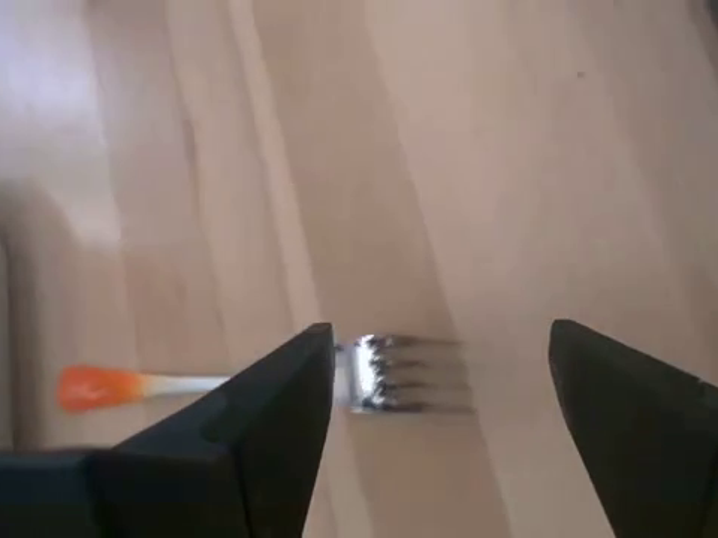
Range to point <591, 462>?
8.5 cm
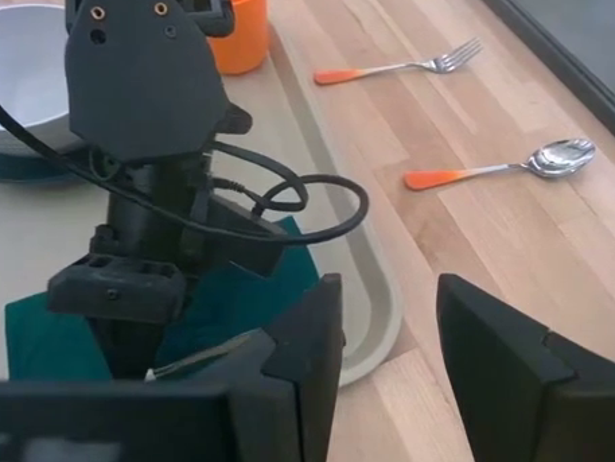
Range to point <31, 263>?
37.0 cm
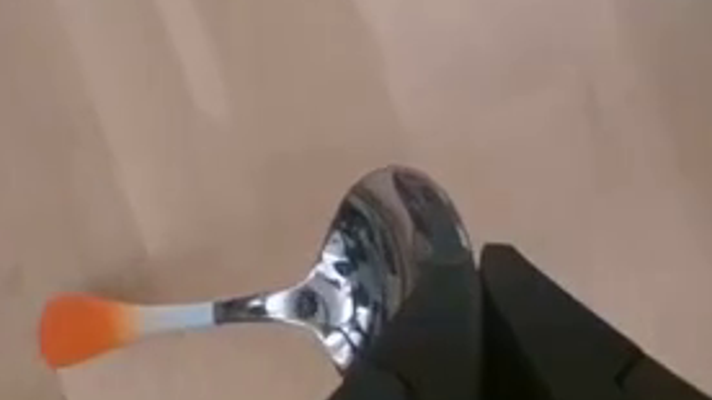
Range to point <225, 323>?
26.6 cm
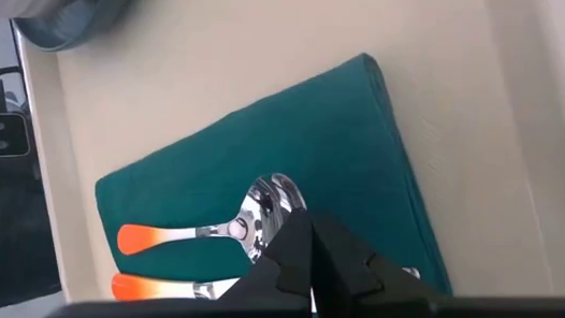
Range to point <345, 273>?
6.5 cm
